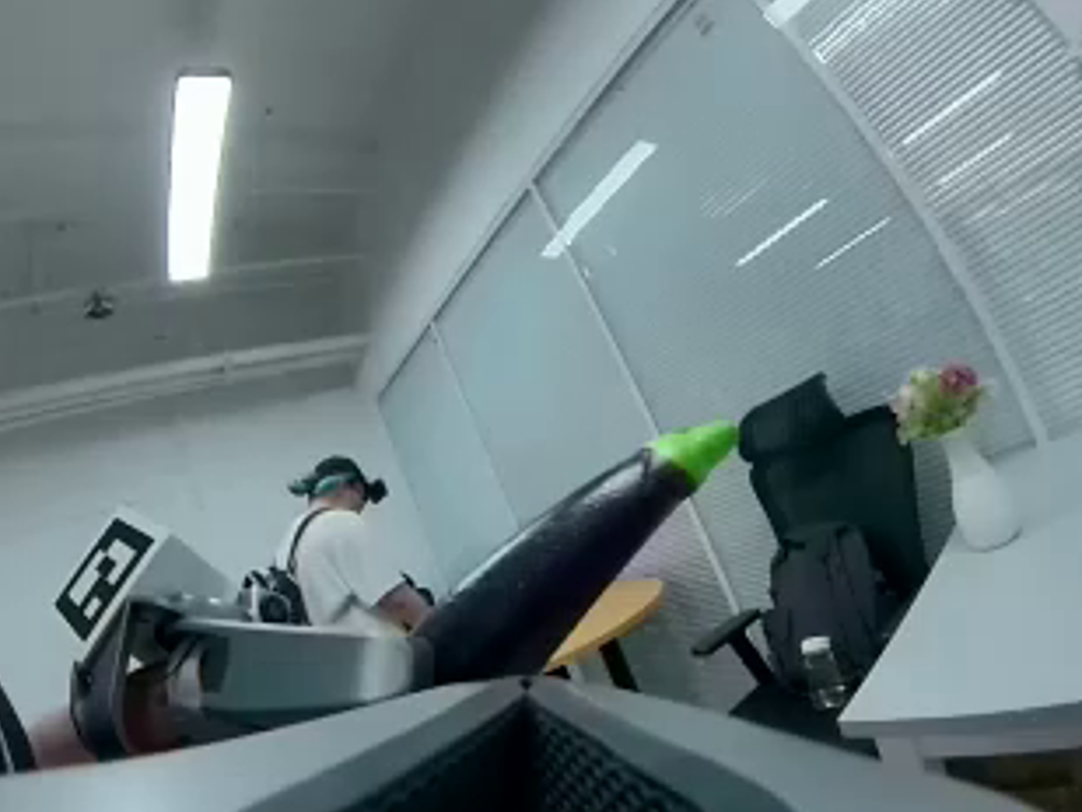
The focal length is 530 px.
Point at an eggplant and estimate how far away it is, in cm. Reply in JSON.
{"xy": [569, 537], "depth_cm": 16.6}
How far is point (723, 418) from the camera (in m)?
1.739
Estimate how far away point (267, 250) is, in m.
3.583
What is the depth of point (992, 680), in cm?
42.7
